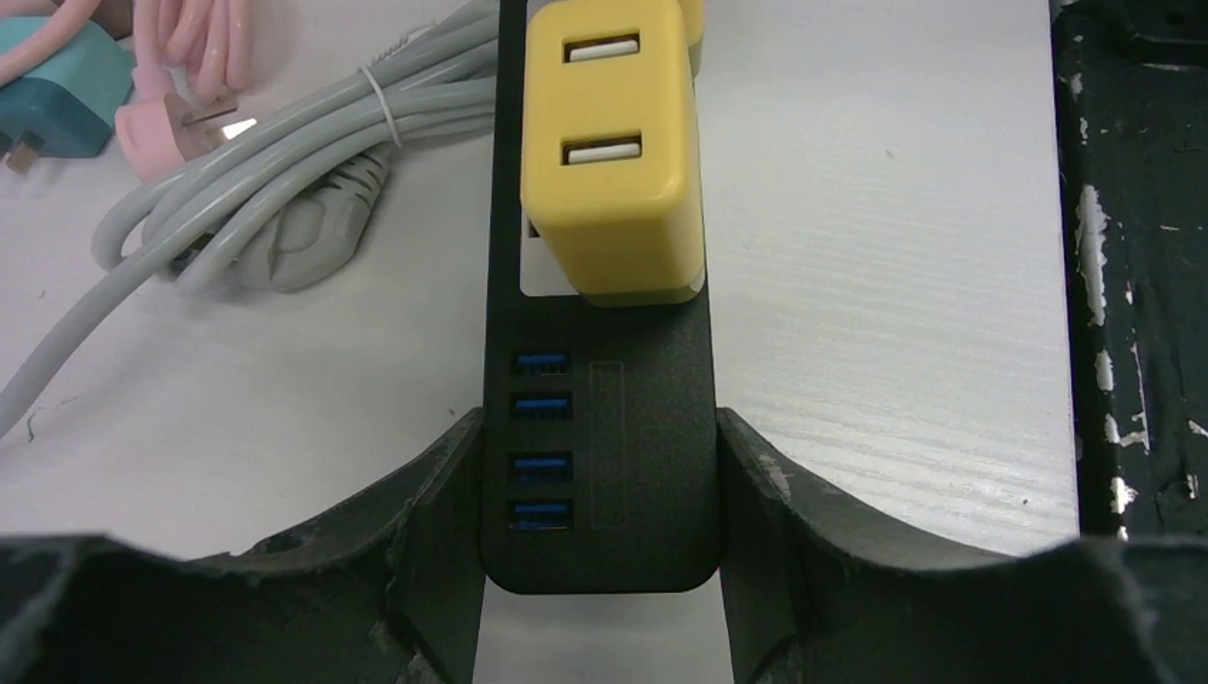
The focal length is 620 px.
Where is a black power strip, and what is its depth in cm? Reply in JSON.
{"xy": [601, 509], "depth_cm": 12.1}
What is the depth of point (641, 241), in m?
0.097
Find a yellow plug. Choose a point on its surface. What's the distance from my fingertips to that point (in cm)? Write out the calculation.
Where the fingertips would meet: pixel (605, 421), depth ≈ 14.9 cm
Yellow plug: pixel (610, 163), depth ≈ 9.0 cm
Forward = object depth - fingertip depth = 9.0 - 14.9 = -5.9 cm
Right of the fingertips ≈ 0.2 cm
Down from the fingertips ≈ -4.5 cm
Total distance = sqrt(forward^2 + right^2 + down^2) = sqrt((-5.9)^2 + 0.2^2 + (-4.5)^2) = 7.4 cm
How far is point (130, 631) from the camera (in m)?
0.038
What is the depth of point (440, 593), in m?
0.094
